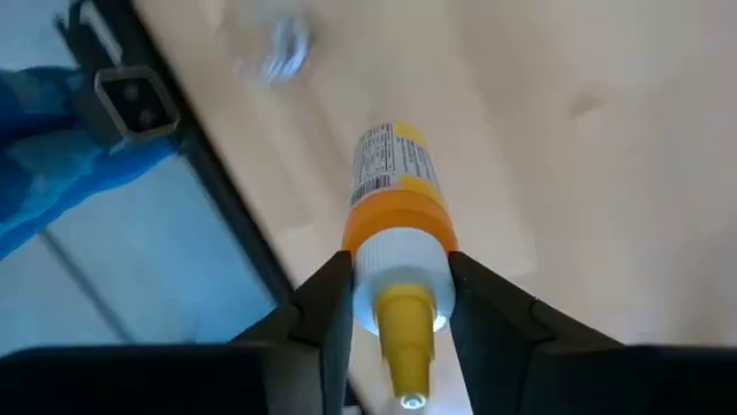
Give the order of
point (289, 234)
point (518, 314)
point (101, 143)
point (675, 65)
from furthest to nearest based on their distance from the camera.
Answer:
point (289, 234) → point (101, 143) → point (675, 65) → point (518, 314)

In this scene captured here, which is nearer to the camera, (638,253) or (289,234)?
(638,253)

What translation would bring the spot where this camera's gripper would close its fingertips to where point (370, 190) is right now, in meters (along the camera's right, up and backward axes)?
(-0.009, 0.023, -0.007)

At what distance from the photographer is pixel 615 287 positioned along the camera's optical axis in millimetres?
251

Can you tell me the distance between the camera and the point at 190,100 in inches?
10.89

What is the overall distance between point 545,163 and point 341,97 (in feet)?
0.446

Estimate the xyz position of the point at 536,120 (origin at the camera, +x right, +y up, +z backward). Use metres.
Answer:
(0.101, 0.051, -0.222)

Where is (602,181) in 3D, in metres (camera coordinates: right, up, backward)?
(0.144, 0.015, -0.227)

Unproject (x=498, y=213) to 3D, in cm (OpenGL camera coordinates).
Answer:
(8.8, -0.6, -25.1)

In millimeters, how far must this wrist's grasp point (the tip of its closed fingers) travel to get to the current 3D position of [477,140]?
151

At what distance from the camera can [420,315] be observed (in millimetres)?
84

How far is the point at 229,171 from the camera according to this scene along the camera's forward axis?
0.961ft

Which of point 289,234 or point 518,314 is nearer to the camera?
point 518,314

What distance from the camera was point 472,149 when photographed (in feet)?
0.782

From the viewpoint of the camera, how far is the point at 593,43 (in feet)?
0.656

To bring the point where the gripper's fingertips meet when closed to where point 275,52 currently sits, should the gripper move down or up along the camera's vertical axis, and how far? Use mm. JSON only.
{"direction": "up", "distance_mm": 96}

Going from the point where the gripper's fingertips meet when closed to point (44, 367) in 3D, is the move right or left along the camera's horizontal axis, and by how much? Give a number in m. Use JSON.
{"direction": "left", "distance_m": 0.040}

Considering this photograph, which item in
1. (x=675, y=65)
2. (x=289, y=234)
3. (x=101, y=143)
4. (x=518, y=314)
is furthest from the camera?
(x=289, y=234)

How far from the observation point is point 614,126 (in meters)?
0.213

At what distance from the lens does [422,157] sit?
0.444 feet

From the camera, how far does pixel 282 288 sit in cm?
32.3

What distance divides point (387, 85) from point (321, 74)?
0.044 meters

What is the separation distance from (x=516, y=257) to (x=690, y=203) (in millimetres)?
104

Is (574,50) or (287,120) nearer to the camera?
(574,50)

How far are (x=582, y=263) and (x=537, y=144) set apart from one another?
0.293 ft

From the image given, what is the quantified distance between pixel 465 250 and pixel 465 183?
0.168 feet

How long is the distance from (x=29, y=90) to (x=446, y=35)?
9.57 inches
